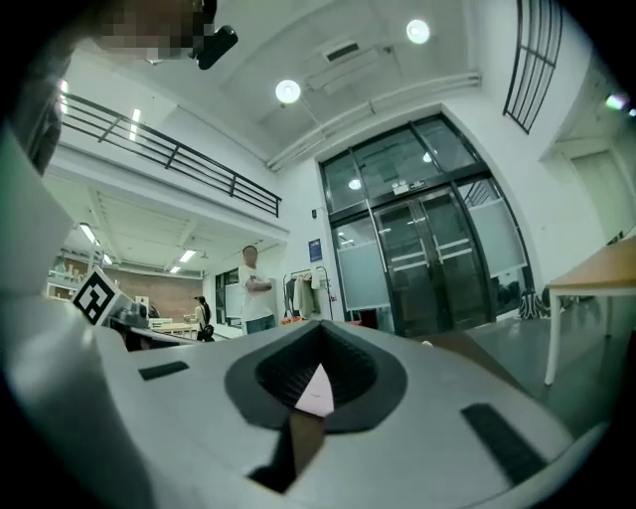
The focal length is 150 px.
Going straight from the surface at (388, 267) to the surface at (229, 145) covers 447 cm.
The camera's distance to the surface at (342, 136) comes out to 327 cm.
Looking at the surface at (444, 320) and the surface at (229, 145), what sits nearer the lens is the surface at (444, 320).
The range from the camera to the surface at (343, 188) is 347 cm.
From where the picture was taken, the surface at (388, 267) is about 254 cm away.
